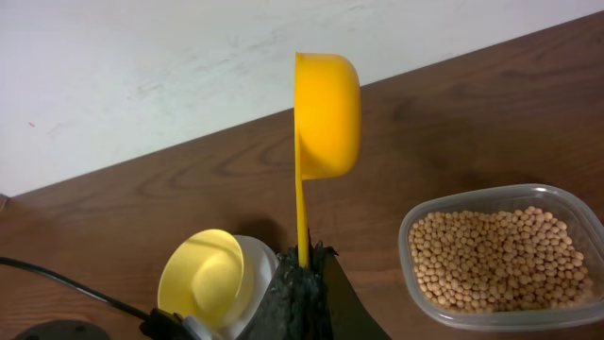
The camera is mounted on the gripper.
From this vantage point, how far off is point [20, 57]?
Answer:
about 0.507 m
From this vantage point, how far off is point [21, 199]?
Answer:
about 0.814 m
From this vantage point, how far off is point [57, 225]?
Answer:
about 0.679 m
